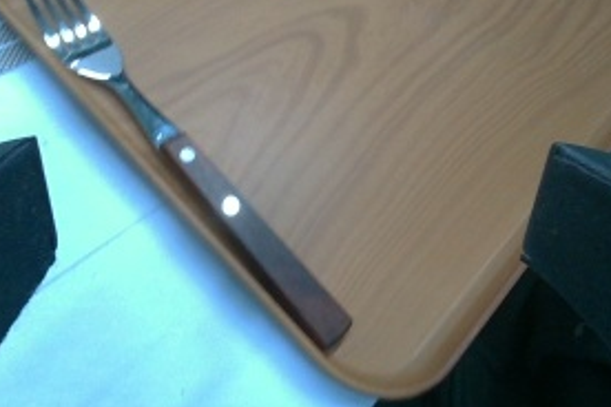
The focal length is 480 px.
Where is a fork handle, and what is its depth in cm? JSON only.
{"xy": [311, 306], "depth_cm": 17.6}
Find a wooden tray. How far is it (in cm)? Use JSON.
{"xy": [375, 67], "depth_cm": 24.0}
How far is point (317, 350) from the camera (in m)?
0.17
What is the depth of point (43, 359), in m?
0.15
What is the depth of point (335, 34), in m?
0.24
